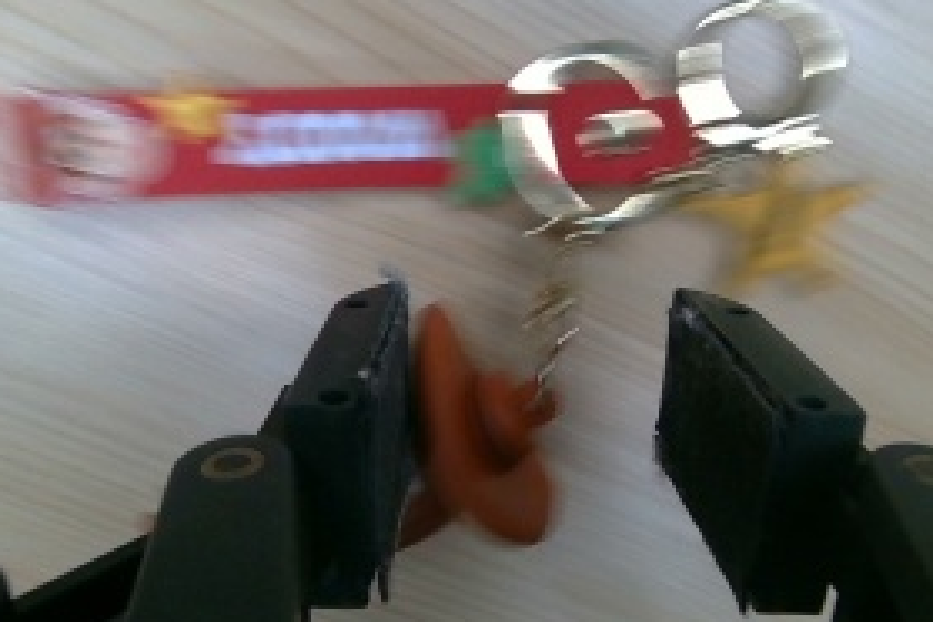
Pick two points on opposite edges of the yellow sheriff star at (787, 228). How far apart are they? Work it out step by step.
True span ≈ 2.1 cm
Edges: (766, 181), (811, 282)
Span in the image = √((811 − 766)² + (282 − 181)²) = 111 px
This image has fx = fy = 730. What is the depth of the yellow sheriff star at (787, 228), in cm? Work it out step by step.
Depth = focal length × true span ÷ span in the image = 730 × 2.1 ÷ 111 = 13.8 cm
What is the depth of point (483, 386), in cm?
13.0
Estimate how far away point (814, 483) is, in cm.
7.4
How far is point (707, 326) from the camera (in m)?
0.092
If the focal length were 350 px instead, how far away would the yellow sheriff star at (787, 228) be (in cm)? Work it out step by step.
Depth = focal length × true span ÷ span in the image = 350 × 2.1 ÷ 111 = 6.6 cm
